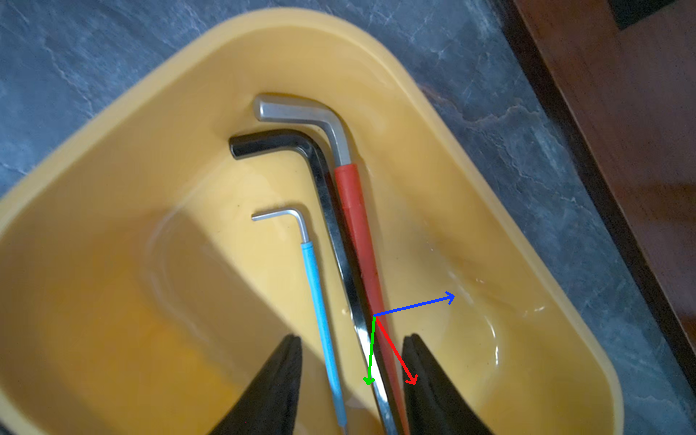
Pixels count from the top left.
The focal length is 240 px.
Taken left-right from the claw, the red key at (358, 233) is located 0.2 inches to the right.
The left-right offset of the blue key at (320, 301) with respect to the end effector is 0.7 inches to the left.
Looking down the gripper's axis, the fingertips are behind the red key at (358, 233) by 2.2 inches.
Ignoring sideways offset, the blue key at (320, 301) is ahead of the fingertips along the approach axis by 1.8 inches.
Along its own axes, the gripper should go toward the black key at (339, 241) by 0.2 inches to the left and 0.5 inches up.
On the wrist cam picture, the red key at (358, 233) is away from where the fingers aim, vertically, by 0.7 inches up.
